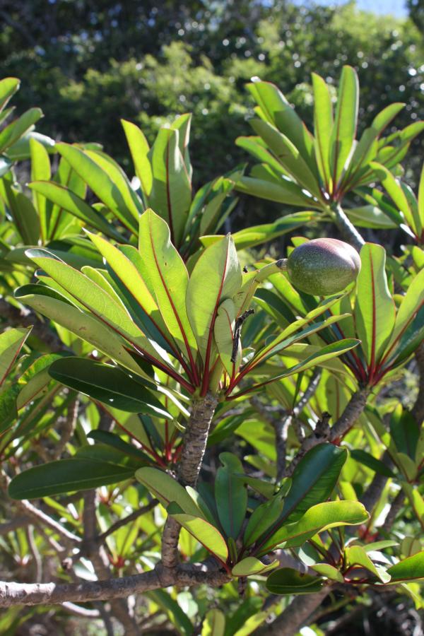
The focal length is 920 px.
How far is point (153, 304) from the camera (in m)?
0.759
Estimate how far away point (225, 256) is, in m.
0.669
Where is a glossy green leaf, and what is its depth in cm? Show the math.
Position in the image: (92, 298)
Edges: (27, 250), (156, 352)
Size in the image = √((156 − 27)² + (352 − 250)²) = 164 px
Actual size ≈ 12.5 cm
Depth = focal length × actual size ÷ size in the image = 920 × 12.5 ÷ 164 = 70.1 cm
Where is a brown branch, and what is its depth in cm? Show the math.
Position in the image: (189, 468)
Edges: (165, 567), (208, 393)
Size in the image = √((208 − 165)² + (567 − 393)²) = 179 px
Actual size ≈ 15.1 cm
Depth = focal length × actual size ÷ size in the image = 920 × 15.1 ÷ 179 = 77.6 cm
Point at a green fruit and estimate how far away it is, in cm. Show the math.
Position in the image: (323, 266)
Edges: (287, 271), (360, 261)
Size in the image = √((360 − 287)² + (271 − 261)²) = 74 px
Actual size ≈ 5.7 cm
Depth = focal length × actual size ÷ size in the image = 920 × 5.7 ÷ 74 = 70.9 cm
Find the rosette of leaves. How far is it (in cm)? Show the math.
Position in the image: (160, 334)
Edges: (15, 297), (355, 345)
Size in the image = √((355 − 15)² + (345 − 297)²) = 343 px
Actual size ≈ 27.7 cm
Depth = focal length × actual size ÷ size in the image = 920 × 27.7 ÷ 343 = 74.3 cm
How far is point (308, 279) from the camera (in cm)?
71.2
